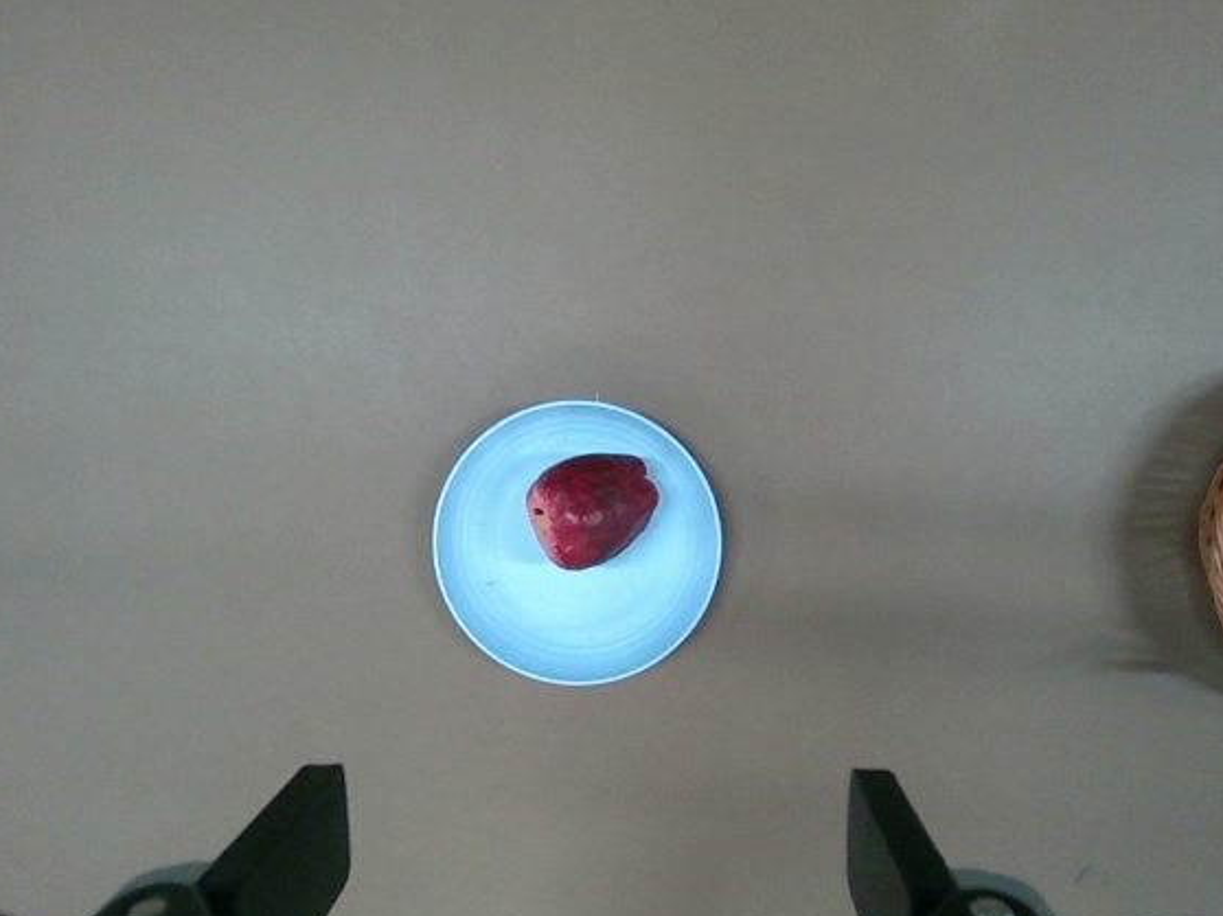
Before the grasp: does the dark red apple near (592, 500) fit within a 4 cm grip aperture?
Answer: Nope
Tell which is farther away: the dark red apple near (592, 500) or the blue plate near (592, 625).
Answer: blue plate
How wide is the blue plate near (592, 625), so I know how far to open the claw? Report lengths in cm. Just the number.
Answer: 19.7
